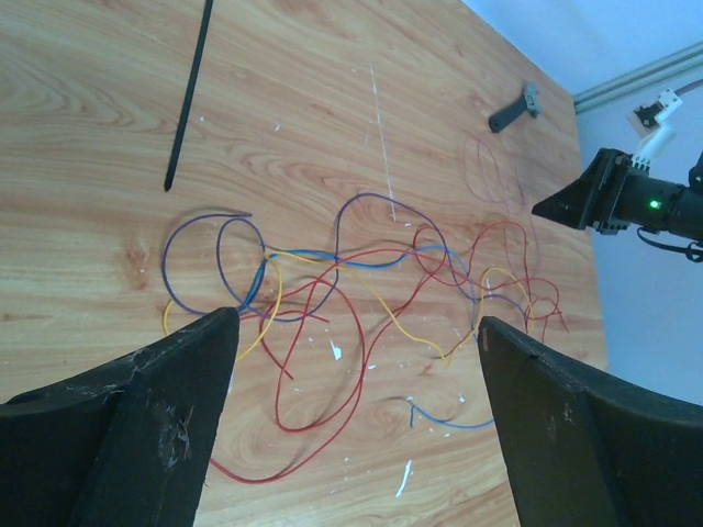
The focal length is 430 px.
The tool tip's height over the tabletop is 172 mm.
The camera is 284 mm above the tabletop.
